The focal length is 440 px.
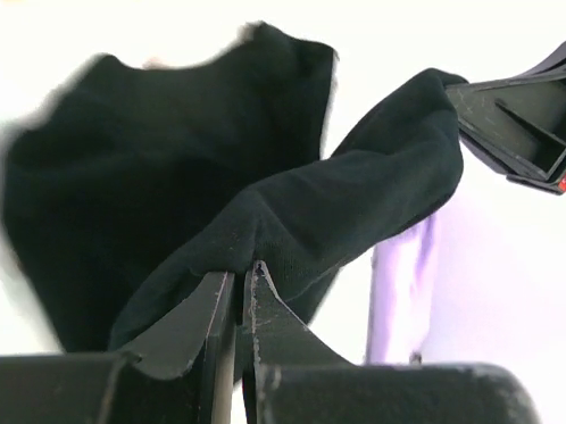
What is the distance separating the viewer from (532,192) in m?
0.71

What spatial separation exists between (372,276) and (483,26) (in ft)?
1.46

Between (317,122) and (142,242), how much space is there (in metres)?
0.14

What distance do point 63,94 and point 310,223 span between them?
12.1 cm

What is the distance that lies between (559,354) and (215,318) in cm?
83.5

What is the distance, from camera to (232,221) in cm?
14.3

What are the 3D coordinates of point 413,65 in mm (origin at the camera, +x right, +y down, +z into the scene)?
(174, -197, 591)

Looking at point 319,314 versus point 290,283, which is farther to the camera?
point 319,314

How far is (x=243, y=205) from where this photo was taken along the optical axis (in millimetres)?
148

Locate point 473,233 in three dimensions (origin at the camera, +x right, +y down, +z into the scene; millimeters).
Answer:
(327, 37, 775)

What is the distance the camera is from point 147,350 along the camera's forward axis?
0.242ft

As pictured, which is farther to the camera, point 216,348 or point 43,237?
point 43,237

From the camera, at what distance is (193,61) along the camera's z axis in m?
0.25

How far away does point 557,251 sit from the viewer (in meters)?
0.71

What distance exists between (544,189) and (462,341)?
2.080 feet

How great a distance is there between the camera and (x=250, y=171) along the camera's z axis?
25.9 cm

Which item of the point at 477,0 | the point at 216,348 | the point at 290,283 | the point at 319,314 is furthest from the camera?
the point at 477,0

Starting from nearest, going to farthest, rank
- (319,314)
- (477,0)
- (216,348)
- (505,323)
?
(216,348) < (319,314) < (477,0) < (505,323)

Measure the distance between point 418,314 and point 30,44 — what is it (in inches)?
27.00

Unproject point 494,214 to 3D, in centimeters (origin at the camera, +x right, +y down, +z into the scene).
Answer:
(35.3, 0.3, 75.1)

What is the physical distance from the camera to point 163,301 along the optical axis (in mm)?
144

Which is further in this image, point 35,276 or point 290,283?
point 35,276

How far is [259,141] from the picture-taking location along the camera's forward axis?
0.888ft
